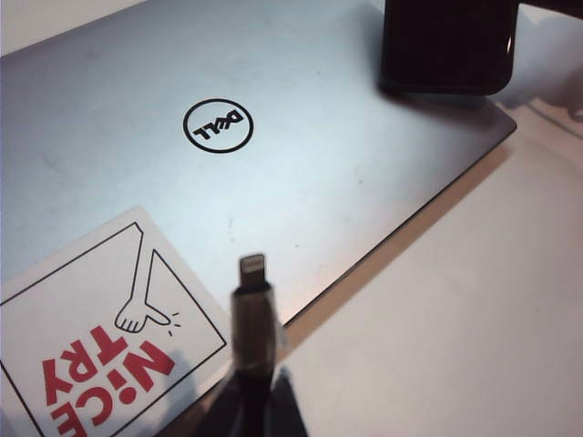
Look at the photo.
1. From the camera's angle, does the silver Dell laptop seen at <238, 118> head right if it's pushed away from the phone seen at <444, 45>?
no
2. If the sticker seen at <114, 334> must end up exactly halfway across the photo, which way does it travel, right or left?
right
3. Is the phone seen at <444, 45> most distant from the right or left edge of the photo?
left
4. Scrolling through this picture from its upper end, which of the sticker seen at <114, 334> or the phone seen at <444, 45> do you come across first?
the phone
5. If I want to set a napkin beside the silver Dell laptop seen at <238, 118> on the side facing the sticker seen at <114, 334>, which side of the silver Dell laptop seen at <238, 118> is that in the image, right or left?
left
